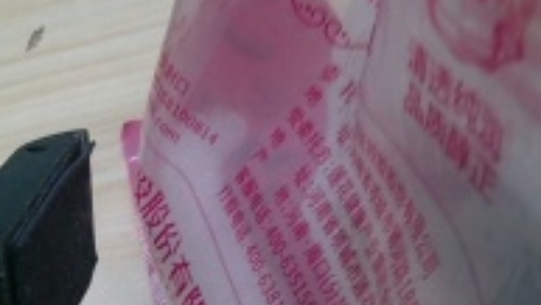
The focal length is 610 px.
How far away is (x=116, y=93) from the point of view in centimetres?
23.2

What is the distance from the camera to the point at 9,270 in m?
0.07

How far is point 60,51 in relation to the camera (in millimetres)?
252

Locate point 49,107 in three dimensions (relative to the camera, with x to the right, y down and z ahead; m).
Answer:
(-0.086, -0.017, 0.231)

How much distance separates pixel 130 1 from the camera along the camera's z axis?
0.27m

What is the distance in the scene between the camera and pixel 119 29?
0.26 meters

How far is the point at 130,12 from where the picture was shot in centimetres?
26.5

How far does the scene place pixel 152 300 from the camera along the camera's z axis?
0.17 m

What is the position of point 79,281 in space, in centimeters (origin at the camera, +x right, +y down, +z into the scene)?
(-2.9, 1.9, 8.9)

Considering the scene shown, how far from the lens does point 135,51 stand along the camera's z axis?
0.811 feet

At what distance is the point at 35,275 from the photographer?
0.241 ft
